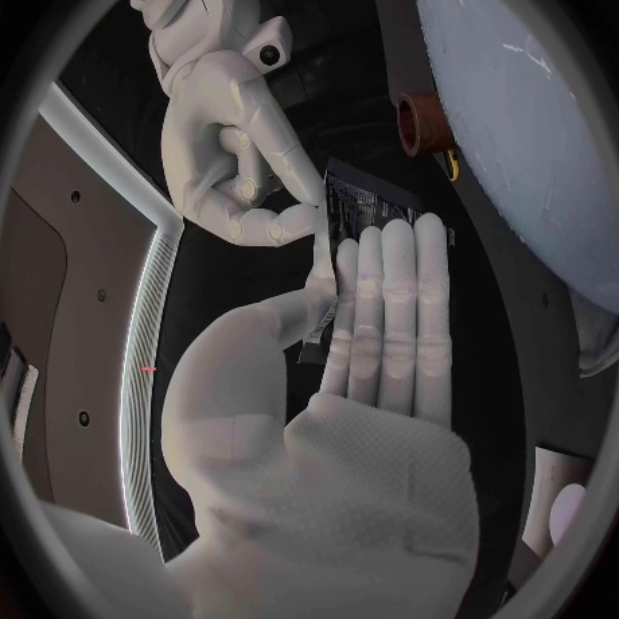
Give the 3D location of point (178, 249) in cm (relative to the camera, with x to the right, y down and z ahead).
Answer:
(-108.8, -39.8, 124.9)

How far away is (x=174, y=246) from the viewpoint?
4.043ft

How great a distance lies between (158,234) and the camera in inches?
43.10

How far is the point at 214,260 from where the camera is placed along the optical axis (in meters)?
0.988

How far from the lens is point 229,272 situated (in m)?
0.901

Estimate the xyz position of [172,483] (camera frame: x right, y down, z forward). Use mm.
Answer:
(-821, 839, 714)

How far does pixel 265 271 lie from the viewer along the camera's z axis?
0.797 metres

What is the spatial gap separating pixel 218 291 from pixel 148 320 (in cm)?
67.2

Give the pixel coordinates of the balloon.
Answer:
(525, 120)

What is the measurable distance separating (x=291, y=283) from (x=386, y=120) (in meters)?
0.842

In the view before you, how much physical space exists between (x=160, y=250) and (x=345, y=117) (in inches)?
58.07

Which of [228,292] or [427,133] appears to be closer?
[427,133]

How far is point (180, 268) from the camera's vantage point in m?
1.149

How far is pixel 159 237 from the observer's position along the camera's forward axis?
1106 mm

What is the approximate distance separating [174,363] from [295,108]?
138.5cm

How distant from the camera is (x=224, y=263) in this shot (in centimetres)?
94.1

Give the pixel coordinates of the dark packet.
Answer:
[353, 211]

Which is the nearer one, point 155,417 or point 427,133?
point 427,133
